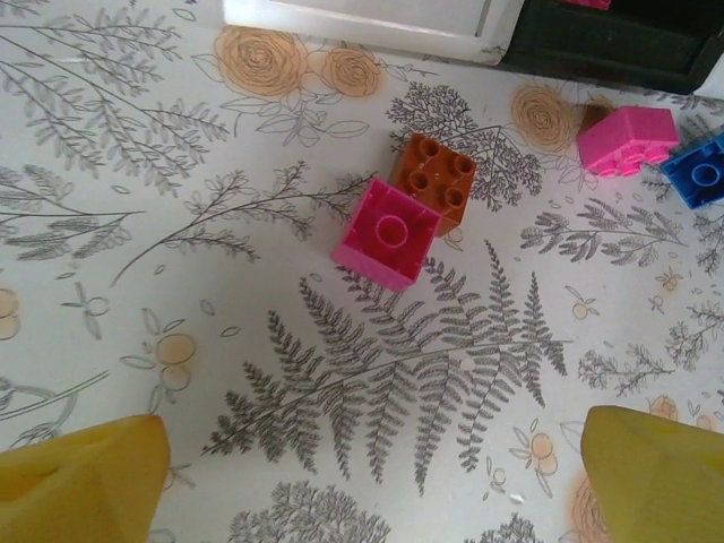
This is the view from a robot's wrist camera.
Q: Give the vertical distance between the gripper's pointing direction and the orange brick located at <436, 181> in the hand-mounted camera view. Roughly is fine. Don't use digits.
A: one inch up
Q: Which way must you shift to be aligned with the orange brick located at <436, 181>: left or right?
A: right
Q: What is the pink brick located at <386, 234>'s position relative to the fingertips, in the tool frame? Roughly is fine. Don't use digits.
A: zero inches right / zero inches up / four inches forward
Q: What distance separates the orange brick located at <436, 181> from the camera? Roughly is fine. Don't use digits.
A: seven inches
